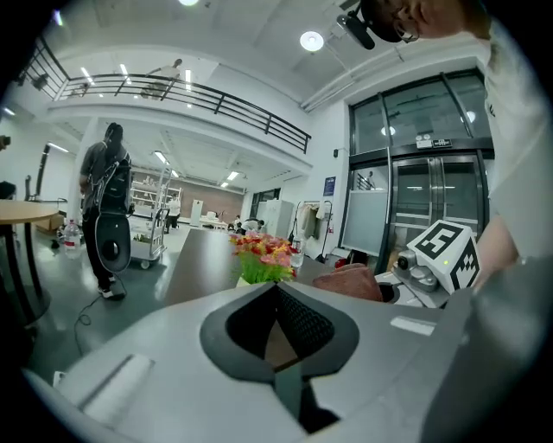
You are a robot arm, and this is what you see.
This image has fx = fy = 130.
Prompt: How far into the scene is the spot at <284, 175>, counting from the camera? Reply in plain English.
Response: Somewhere near 14.6 ft.

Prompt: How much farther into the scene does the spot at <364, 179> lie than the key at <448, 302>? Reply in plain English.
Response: I'd need a view that shows the key, and this one doesn't.

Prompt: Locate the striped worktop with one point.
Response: I don't see any striped worktop in this image.

Prompt: Where in the image can you see the flowers?
Response: <263, 252>

